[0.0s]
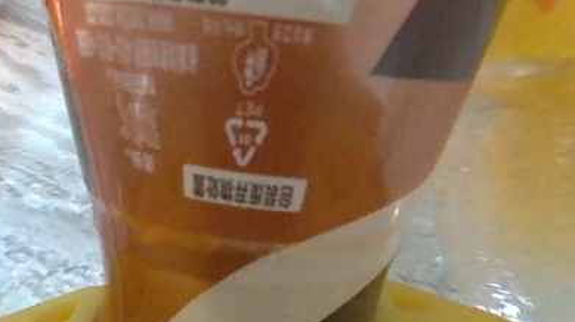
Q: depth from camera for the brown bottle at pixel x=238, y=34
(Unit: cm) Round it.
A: 5 cm.
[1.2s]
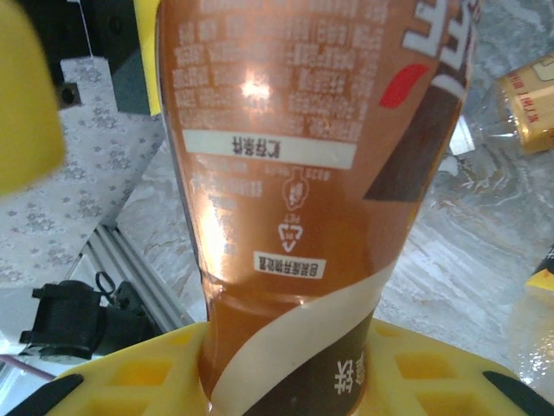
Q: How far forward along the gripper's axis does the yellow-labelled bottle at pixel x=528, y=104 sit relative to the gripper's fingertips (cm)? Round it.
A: 17 cm.
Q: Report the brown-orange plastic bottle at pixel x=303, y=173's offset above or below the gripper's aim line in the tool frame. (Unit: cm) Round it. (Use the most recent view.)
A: 5 cm up.
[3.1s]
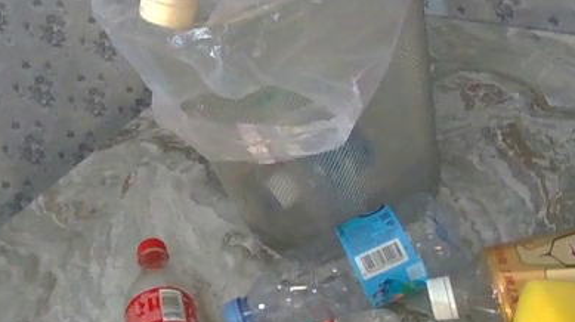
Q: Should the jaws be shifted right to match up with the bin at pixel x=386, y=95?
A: Yes.
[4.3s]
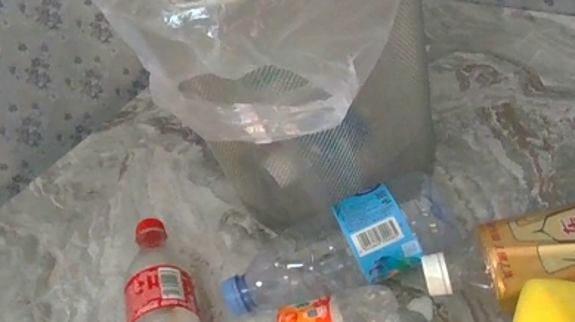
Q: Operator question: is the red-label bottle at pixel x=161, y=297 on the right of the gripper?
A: No.
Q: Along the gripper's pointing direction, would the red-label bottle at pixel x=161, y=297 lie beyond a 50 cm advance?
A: No.
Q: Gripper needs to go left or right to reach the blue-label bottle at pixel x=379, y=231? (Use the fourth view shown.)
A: Right.
